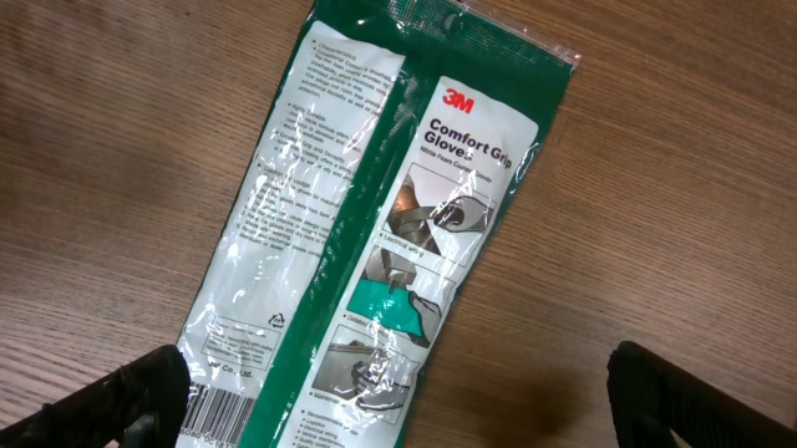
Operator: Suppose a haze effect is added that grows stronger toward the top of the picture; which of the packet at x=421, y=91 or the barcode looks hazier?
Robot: the packet
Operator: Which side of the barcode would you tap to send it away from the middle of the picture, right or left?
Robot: right
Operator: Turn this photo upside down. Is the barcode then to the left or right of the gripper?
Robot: right
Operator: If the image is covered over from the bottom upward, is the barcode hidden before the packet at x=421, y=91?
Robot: yes
